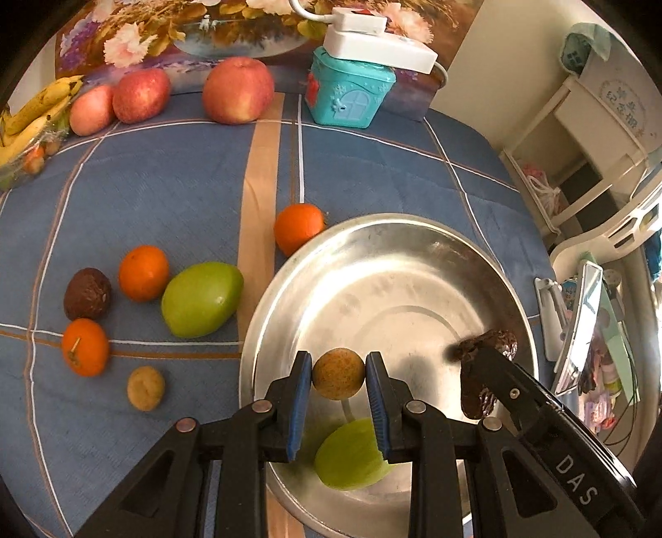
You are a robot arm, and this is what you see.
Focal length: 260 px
### Measured from the camera, is point (392, 409) farther than point (146, 158)?
[A] No
[B] Yes
[A] No

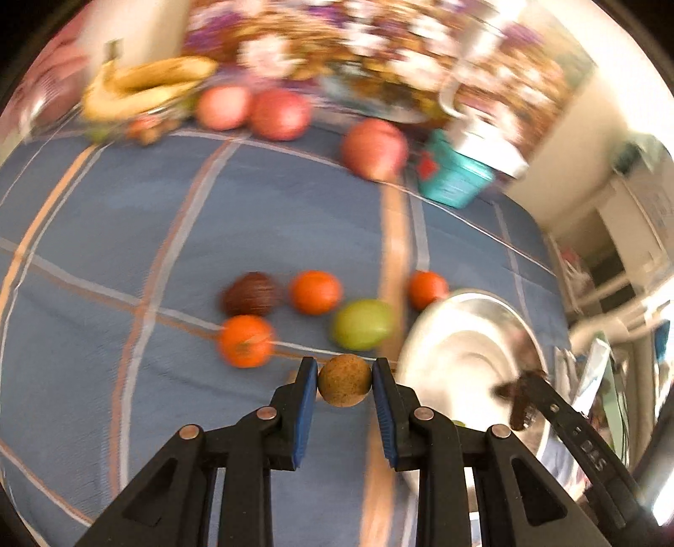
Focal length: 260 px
### Measured from the camera, is point (204, 356) farther than point (290, 96)?
[A] Yes
[B] No
[B] No

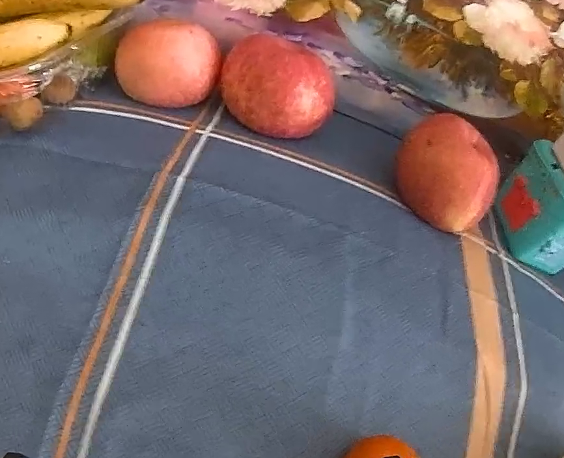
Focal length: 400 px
### Measured from the camera, is point (195, 428) farther than point (75, 199)?
[A] No
[B] Yes
[A] No

